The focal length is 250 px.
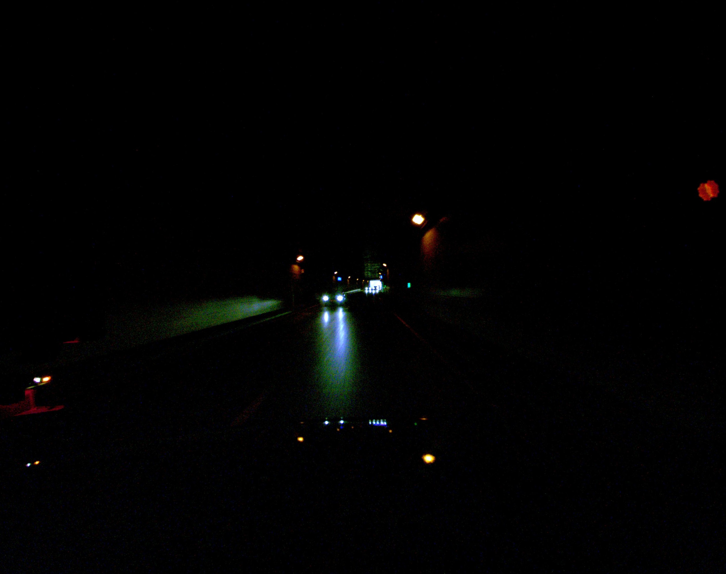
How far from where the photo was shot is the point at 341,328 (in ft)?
34.6

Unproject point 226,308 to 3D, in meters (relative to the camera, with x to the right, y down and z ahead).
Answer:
(-6.01, 0.80, 11.08)

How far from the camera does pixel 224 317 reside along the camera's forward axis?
10884 millimetres

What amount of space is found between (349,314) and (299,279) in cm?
942

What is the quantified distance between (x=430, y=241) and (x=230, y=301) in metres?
9.11

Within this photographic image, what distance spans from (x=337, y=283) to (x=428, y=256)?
1514 inches

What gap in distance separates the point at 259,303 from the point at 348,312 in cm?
554

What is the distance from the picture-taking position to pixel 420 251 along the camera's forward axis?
12.3m

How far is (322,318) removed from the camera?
14.4 m

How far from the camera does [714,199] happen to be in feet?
6.27

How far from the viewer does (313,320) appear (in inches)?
528

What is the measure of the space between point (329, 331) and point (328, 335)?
109cm

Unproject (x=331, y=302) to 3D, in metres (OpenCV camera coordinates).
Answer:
(-2.85, 1.08, 21.99)

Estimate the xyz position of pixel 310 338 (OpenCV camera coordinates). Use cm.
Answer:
(-182, 164, 856)

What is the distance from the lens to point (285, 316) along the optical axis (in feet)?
52.0

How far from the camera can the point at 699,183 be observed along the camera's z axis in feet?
6.60

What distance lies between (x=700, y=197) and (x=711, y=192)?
0.07 metres

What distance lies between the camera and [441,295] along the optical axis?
9141mm

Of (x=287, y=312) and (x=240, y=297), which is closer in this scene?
(x=240, y=297)
